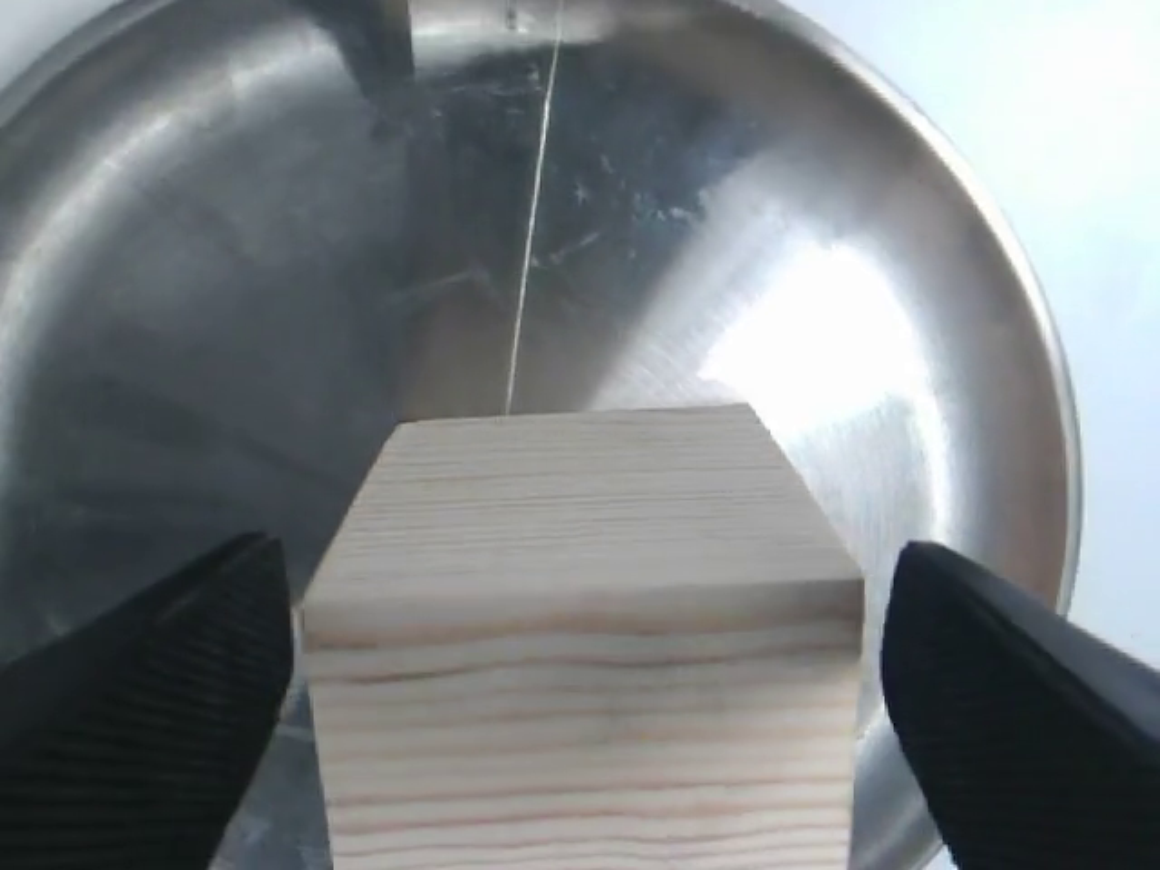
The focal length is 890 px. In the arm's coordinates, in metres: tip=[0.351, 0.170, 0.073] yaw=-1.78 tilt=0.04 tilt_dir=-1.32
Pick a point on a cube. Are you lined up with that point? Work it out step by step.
Cube: at (580, 635)
Spot straight below the gripper: (589, 648)
Offset right in the image: about -0.002 m
Offset up in the image: about 0.008 m
Image right, in the arm's axes = (cos(yaw), sin(yaw)) = (cos(-1.78), sin(-1.78)) = (-0.208, -0.978)
Image up, in the arm's axes = (-sin(yaw), cos(yaw)) = (0.978, -0.208)
Move = offset right * image right + offset up * image up = -0.002 * (-0.208, -0.978) + 0.008 * (0.978, -0.208) = (0.008, 0.000) m
New position = tip + move = (0.351, 0.170) + (0.008, 0.000) = (0.359, 0.170) m
Distance to move = sqrt(0.008^2 + 0.000^2) = 0.008 m
Lined up (within 0.02 m)? 0.008 < 0.02, so yes
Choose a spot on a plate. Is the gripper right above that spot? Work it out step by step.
Plate: at (220, 272)
Spot straight below the gripper: (589, 648)
Offset right in the image: about -0.071 m
Offset up in the image: about 0.033 m
Image right, in the arm's axes = (cos(yaw), sin(yaw)) = (cos(-1.78), sin(-1.78)) = (-0.208, -0.978)
Image up, in the arm's axes = (-sin(yaw), cos(yaw)) = (0.978, -0.208)
Move = offset right * image right + offset up * image up = -0.071 * (-0.208, -0.978) + 0.033 * (0.978, -0.208) = (0.047, 0.063) m
New position = tip + move = (0.351, 0.170) + (0.047, 0.063) = (0.398, 0.233) m
Distance to move = sqrt(0.047^2 + 0.063^2) = 0.079 m
Lined up (within 0.02 m)? 0.079 >= 0.02, so no
